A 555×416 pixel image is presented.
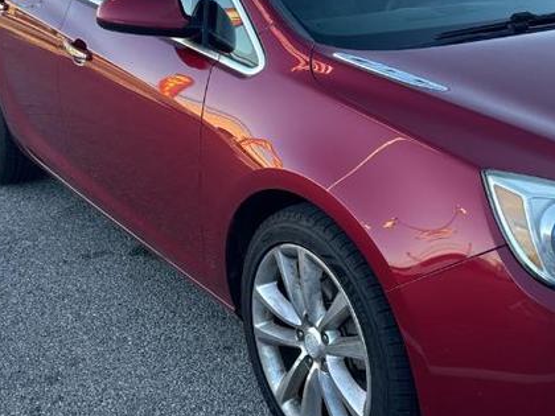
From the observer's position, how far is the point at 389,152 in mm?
2070

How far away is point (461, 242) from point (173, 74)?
130cm

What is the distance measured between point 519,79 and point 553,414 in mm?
909

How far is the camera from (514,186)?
6.17 ft

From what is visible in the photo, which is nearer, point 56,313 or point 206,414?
point 206,414

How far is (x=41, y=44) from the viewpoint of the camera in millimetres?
3701

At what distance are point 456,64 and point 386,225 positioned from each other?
2.03 ft

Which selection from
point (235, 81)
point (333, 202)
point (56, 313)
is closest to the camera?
point (333, 202)

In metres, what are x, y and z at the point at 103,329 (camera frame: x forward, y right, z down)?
(3.32, -0.65, 0.45)

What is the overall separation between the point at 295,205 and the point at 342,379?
50cm

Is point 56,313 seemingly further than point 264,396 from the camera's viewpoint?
Yes

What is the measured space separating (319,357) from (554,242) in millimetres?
859

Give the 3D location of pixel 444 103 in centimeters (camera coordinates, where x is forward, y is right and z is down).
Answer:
(212, 42, -26)

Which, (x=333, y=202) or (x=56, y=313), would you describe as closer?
(x=333, y=202)

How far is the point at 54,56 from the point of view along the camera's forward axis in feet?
11.8

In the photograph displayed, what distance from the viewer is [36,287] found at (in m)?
3.65

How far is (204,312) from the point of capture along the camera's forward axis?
3434 millimetres

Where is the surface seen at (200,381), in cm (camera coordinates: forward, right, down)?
(299, -26, 59)

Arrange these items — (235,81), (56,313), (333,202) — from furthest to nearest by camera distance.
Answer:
(56,313), (235,81), (333,202)

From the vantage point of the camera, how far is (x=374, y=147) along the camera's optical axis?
211 centimetres

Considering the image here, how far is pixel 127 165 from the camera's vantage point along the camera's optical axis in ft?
10.5

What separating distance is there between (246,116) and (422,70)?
1.74ft

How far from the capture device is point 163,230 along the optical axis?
3.09 meters
